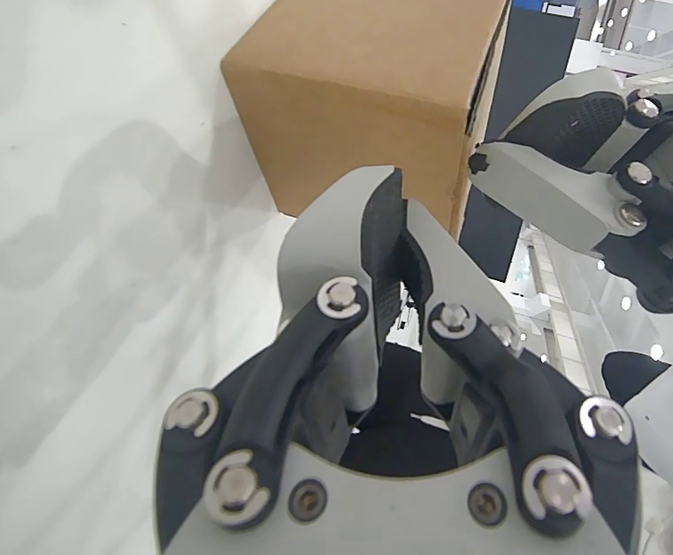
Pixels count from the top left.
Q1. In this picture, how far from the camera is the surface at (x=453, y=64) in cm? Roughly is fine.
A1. 12cm

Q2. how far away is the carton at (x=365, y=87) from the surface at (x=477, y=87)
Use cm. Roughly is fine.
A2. 4cm

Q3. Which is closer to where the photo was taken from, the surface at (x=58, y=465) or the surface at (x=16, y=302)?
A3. the surface at (x=16, y=302)

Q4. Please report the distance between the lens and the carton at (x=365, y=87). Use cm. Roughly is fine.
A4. 12cm

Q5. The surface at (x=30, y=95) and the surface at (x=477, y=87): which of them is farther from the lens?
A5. the surface at (x=477, y=87)

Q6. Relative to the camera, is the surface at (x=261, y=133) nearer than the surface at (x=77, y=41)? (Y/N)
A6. N

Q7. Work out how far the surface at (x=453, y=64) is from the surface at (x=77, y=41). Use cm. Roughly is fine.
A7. 10cm

